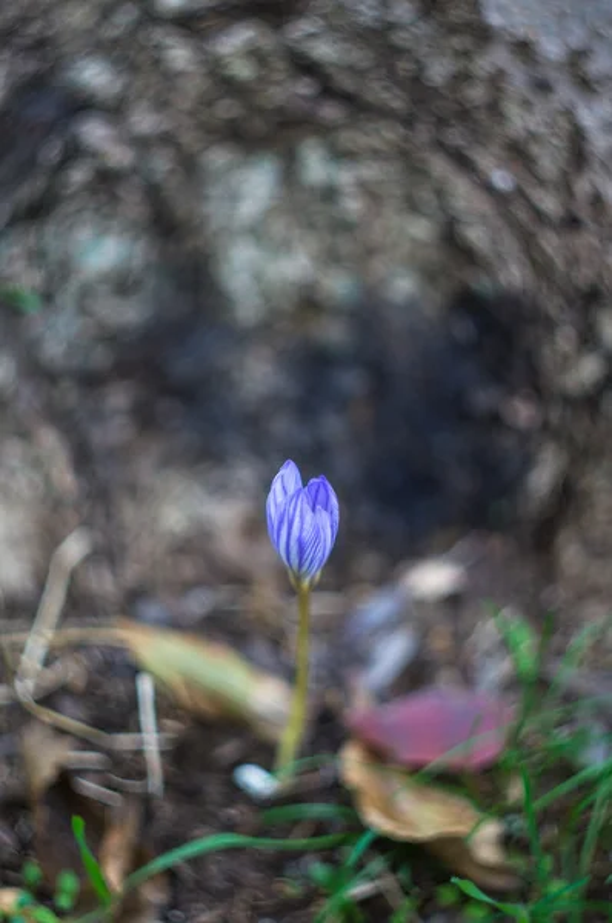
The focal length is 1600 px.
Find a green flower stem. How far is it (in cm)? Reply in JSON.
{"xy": [300, 689], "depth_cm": 47.8}
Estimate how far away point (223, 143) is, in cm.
54.7
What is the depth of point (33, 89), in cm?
50.6
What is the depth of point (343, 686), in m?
0.535
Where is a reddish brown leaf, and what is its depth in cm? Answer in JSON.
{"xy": [437, 728], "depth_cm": 48.6}
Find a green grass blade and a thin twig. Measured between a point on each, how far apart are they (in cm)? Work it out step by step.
Green grass blade: pixel (229, 845), depth ≈ 46.5 cm
Thin twig: pixel (49, 608), depth ≈ 53.4 cm
Difference in the image plane ≈ 8.9 cm
Depth difference = 53.4 - 46.5 = 6.9 cm
Total distance = √(difference in the image plane² + depth difference²) = √(8.9² + 6.9²) = 11.3 cm
